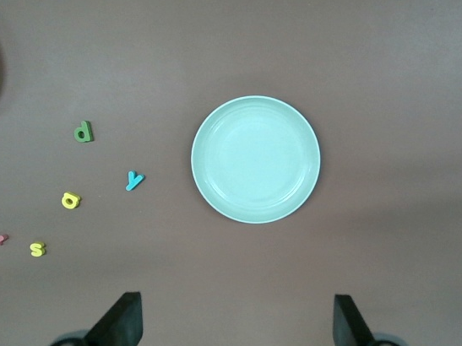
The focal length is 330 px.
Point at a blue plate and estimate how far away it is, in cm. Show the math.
Location: (255, 156)
Opposite edges: (210, 114), (301, 205)
Size in the image = √((301 - 210)² + (205 - 114)²) = 129 px
True size ≈ 19.8 cm
Distance = focal length × true size / size in the image = 330 × 19.8 / 129 = 50.7 cm
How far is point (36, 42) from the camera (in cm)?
49.2
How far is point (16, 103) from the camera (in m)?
0.51
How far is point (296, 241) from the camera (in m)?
0.56
